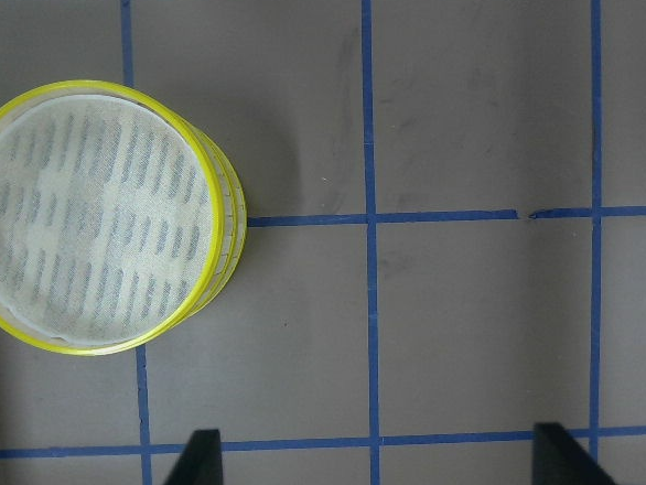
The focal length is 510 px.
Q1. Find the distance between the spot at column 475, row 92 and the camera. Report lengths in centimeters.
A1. 51.5 centimeters.

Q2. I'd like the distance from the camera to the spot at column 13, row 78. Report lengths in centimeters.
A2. 52.0 centimeters.

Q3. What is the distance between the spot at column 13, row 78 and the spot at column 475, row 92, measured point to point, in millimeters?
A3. 466 millimeters.

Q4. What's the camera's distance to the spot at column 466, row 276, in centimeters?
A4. 52.9 centimeters.

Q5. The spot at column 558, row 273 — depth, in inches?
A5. 20.8 inches.

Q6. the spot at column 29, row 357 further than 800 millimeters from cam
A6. No.

